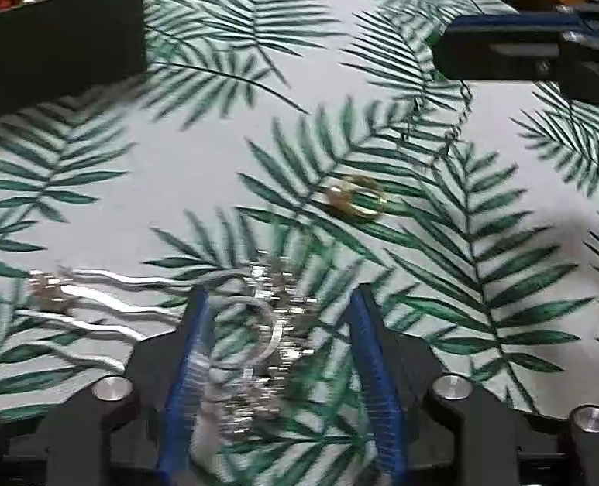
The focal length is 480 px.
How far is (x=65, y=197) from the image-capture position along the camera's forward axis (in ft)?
0.58

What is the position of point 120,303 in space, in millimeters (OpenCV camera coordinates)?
(-60, 22, 154)

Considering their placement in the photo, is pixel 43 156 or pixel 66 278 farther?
pixel 43 156

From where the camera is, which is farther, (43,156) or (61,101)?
(61,101)

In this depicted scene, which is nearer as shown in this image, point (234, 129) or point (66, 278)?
point (66, 278)

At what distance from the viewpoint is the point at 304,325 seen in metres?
0.16

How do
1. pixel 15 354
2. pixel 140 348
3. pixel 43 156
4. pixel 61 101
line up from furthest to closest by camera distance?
1. pixel 61 101
2. pixel 43 156
3. pixel 15 354
4. pixel 140 348

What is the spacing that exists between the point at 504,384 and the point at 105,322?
139 millimetres

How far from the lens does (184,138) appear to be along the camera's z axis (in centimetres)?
20.4

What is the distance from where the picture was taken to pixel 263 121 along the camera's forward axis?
0.713 feet

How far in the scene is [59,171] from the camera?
18.3 centimetres

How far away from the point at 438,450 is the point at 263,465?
74mm

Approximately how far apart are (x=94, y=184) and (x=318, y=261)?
96mm

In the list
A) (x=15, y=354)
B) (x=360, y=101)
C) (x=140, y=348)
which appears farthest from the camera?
(x=360, y=101)

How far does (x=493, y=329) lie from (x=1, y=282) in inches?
7.17

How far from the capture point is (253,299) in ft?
0.53

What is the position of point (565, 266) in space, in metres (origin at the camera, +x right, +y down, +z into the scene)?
(0.119, 0.014, 0.190)

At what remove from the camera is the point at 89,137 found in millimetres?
197

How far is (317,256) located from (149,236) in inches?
2.49

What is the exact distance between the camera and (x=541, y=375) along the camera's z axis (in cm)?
15.7

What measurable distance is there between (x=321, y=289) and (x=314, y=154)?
0.225 ft

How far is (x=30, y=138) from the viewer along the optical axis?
19.1 centimetres

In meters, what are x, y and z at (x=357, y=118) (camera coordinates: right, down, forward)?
(0.029, -0.061, 0.228)
